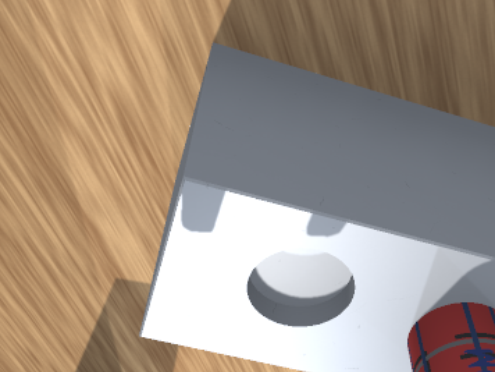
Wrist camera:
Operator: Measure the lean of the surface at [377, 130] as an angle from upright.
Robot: 0°
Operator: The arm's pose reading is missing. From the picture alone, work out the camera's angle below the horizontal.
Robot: 55°
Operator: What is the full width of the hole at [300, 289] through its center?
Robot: 2.4 cm
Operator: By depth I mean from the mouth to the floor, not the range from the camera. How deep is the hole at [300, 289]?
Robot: 0.6 cm
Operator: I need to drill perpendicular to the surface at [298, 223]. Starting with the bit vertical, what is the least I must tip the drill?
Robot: 0°
